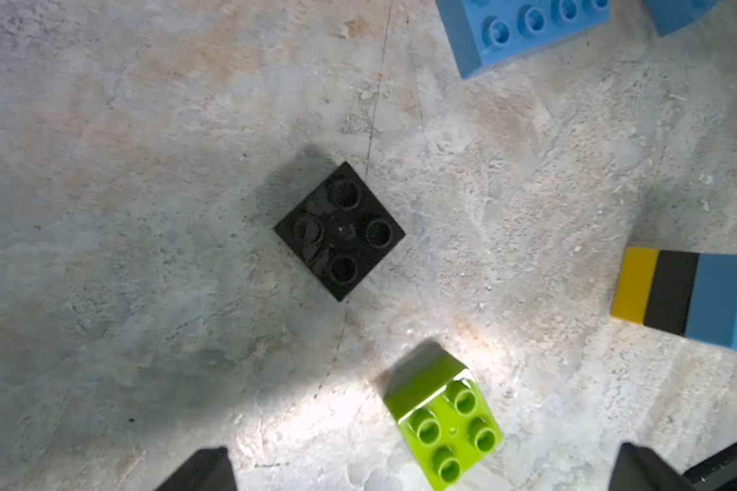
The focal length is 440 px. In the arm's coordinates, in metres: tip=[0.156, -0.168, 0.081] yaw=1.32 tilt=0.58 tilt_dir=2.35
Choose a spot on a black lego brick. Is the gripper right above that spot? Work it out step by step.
Black lego brick: pixel (339, 229)
Spot straight below the gripper: (357, 365)
Offset right in the picture ≈ -0.010 m
Offset up in the picture ≈ 0.048 m
Picture right, in the arm's axes = (cos(yaw), sin(yaw)) = (cos(1.32), sin(1.32)) = (0.248, 0.969)
Picture up, in the arm's axes = (-sin(yaw), cos(yaw)) = (-0.969, 0.248)
Move = offset right × picture right + offset up × picture up = -0.010 × (0.248, 0.969) + 0.048 × (-0.969, 0.248) = (-0.049, 0.002) m
New position = tip + move = (0.156, -0.168) + (-0.049, 0.002) = (0.107, -0.166) m
Length of the move = √((-0.049)² + 0.002²) = 0.049 m
Lined up (within 0.02 m)? 0.049 ≥ 0.02, so no
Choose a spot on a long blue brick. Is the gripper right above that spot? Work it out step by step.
Long blue brick: pixel (521, 3)
Spot straight below the gripper: (357, 365)
Offset right in the picture ≈ 0.058 m
Offset up in the picture ≈ 0.128 m
Picture right, in the arm's axes = (cos(yaw), sin(yaw)) = (cos(1.32), sin(1.32)) = (0.248, 0.969)
Picture up, in the arm's axes = (-sin(yaw), cos(yaw)) = (-0.969, 0.248)
Move = offset right × picture right + offset up × picture up = 0.058 × (0.248, 0.969) + 0.128 × (-0.969, 0.248) = (-0.110, 0.088) m
New position = tip + move = (0.156, -0.168) + (-0.110, 0.088) = (0.046, -0.080) m
Length of the move = √((-0.110)² + 0.088²) = 0.141 m
Lined up (within 0.02 m)? 0.141 ≥ 0.02, so no
